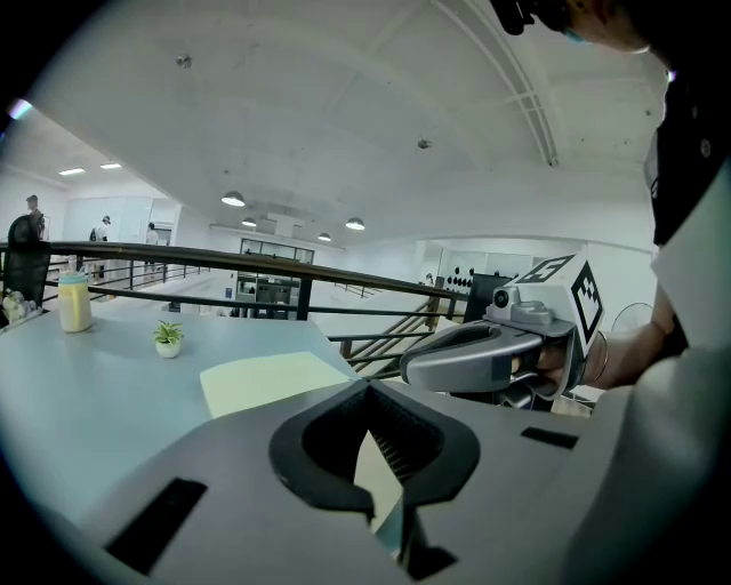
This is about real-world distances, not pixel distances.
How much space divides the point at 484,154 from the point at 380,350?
4183 mm

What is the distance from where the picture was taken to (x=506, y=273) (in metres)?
3.82

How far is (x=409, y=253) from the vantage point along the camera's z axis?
481.5 cm

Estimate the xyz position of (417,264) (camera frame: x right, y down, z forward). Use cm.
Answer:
(142.8, -82.9, 457.9)

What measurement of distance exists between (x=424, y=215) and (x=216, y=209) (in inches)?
269.78

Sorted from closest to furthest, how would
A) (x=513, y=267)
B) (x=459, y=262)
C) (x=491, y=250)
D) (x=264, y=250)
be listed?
(x=513, y=267) < (x=491, y=250) < (x=459, y=262) < (x=264, y=250)

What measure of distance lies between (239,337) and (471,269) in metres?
5.71

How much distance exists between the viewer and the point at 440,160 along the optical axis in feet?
8.78

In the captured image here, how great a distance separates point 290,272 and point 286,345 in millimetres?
414

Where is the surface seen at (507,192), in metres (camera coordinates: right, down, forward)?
(2.702, -1.946, 2.427)

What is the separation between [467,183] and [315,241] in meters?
5.59

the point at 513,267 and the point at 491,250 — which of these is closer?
the point at 513,267

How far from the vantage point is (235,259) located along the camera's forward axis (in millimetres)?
667

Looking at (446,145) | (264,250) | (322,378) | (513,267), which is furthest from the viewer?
(264,250)

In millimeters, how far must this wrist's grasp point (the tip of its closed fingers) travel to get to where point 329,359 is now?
447

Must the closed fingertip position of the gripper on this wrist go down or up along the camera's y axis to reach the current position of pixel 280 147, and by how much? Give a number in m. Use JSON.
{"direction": "up", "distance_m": 3.066}

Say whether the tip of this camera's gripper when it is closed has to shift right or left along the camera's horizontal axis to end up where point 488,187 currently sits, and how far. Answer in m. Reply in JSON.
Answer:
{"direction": "right", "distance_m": 2.465}

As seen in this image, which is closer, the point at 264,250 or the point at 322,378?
the point at 322,378

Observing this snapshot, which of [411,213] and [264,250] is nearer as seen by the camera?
[411,213]

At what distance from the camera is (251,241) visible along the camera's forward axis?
5.99 metres

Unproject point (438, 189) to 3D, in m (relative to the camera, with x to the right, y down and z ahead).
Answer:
(1.700, -2.481, 3.491)

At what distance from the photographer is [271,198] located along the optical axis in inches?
178.81

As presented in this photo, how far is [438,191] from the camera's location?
3.55 metres

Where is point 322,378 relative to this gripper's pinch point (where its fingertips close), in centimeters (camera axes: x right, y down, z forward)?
(-9.9, 12.6, 23.0)

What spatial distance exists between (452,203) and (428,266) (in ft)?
7.16

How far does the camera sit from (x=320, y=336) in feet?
2.20

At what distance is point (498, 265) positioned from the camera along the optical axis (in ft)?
13.17
